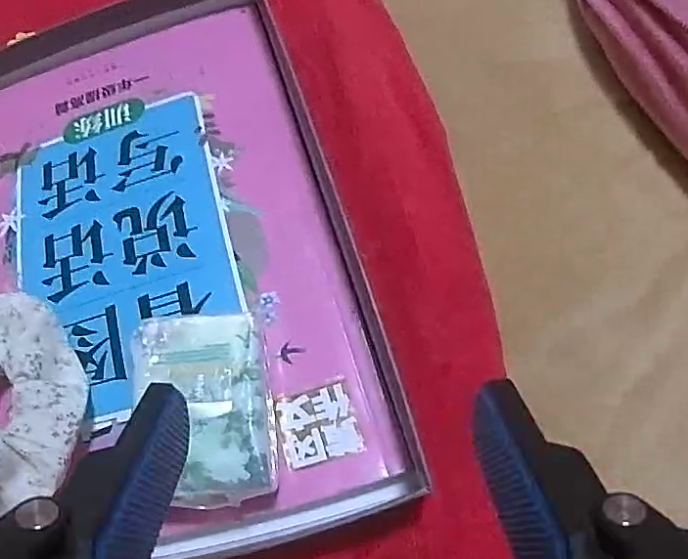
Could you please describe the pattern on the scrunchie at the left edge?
It is pale with small, darker speckled markings scattered over it.
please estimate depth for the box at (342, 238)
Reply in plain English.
Relative to the camera, the box at (342, 238) sits at a depth of 26.3 centimeters.
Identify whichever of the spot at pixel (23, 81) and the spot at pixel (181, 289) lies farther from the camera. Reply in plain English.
Seen from the camera, of the spot at pixel (23, 81) and the spot at pixel (181, 289) the further one is the spot at pixel (23, 81).
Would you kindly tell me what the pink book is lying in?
A shallow open box
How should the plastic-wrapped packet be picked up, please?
Gently by its sides, without squashing it
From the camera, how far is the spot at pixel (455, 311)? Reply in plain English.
The camera sees the spot at pixel (455, 311) at a depth of 25.2 centimeters.
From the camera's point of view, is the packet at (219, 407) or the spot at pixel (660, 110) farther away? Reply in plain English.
Of the two, the spot at pixel (660, 110) and the packet at (219, 407), the farther is the spot at pixel (660, 110).
